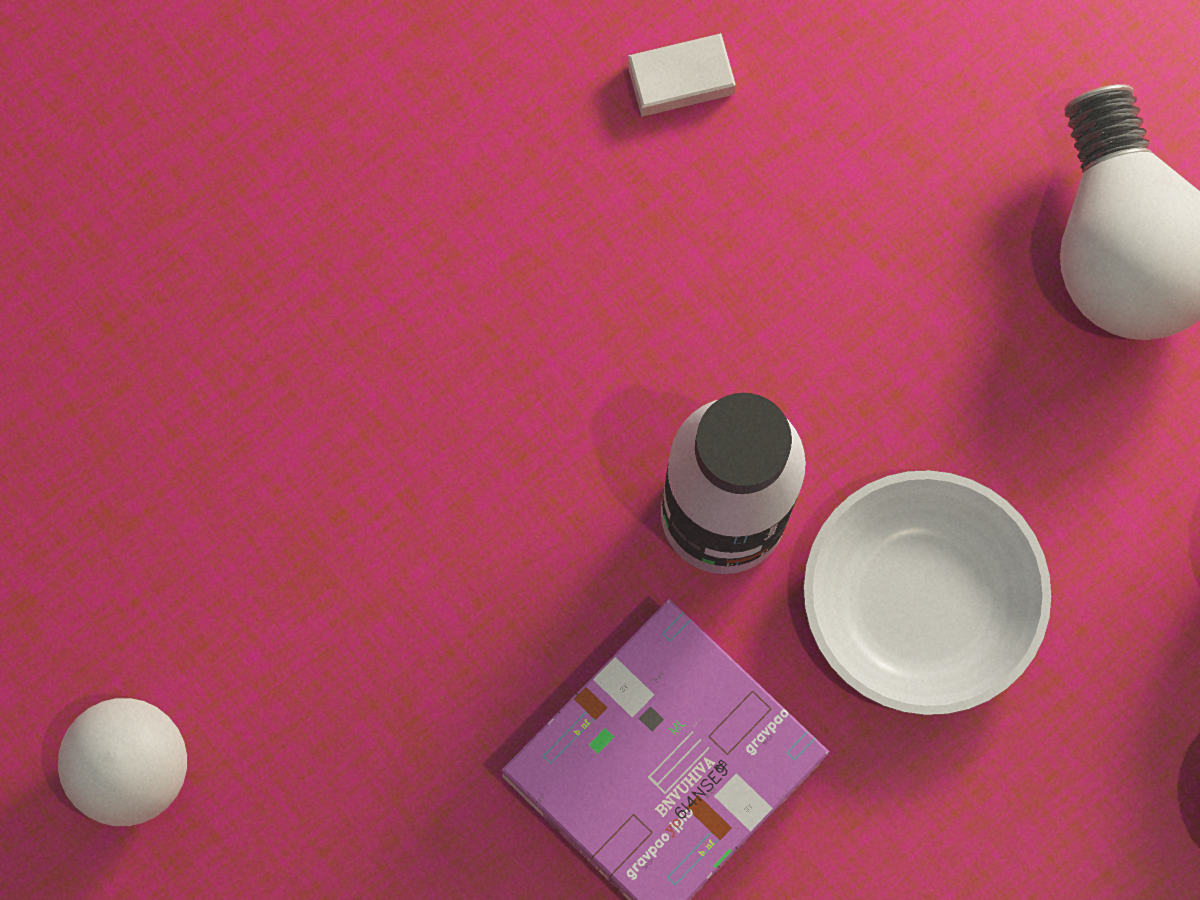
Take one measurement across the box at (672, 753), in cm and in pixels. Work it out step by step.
Actual span ≈ 8.2 cm
Opposite edges: (580, 851), (748, 674)
Span in the image = √((748 − 580)² + (851 − 674)²) = 244 px
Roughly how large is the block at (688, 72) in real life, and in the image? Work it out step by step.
Actual span ≈ 3.5 cm
Opposite edges: (633, 86), (729, 63)
Span in the image = √((729 − 633)² + (86 − 63)²) = 99 px
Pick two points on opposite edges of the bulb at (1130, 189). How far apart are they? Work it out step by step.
Actual span ≈ 9.0 cm
Opposite edges: (1130, 87), (1130, 338)
Span in the image = 338 − 87 = 251 px
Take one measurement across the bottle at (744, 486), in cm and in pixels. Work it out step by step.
Actual span ≈ 4.3 cm
Opposite edges: (668, 467), (796, 499)
Span in the image = √((796 − 668)² + (499 − 467)²) = 132 px
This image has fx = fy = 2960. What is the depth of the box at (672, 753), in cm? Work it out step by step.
Depth = focal length × actual span ÷ span in the image = 2960 × 8.2 ÷ 244 = 99.5 cm
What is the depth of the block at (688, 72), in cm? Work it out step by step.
Depth = focal length × actual span ÷ span in the image = 2960 × 3.5 ÷ 99 = 104.6 cm
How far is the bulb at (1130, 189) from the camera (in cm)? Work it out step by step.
Depth = focal length × actual span ÷ span in the image = 2960 × 9.0 ÷ 251 = 106.1 cm
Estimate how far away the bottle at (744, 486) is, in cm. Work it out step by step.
Depth = focal length × actual span ÷ span in the image = 2960 × 4.3 ÷ 132 = 96.4 cm
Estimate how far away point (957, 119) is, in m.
1.073
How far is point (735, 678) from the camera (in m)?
1.002
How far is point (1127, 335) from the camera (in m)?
1.028
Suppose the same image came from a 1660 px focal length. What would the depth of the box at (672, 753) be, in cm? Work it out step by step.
Depth = focal length × actual span ÷ span in the image = 1660 × 8.2 ÷ 244 = 55.8 cm
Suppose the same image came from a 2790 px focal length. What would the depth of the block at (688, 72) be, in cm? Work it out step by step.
Depth = focal length × actual span ÷ span in the image = 2790 × 3.5 ÷ 99 = 98.6 cm
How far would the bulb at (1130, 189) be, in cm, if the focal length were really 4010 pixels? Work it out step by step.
Depth = focal length × actual span ÷ span in the image = 4010 × 9.0 ÷ 251 = 143.8 cm
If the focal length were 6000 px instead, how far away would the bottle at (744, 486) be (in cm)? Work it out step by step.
Depth = focal length × actual span ÷ span in the image = 6000 × 4.3 ÷ 132 = 195.5 cm
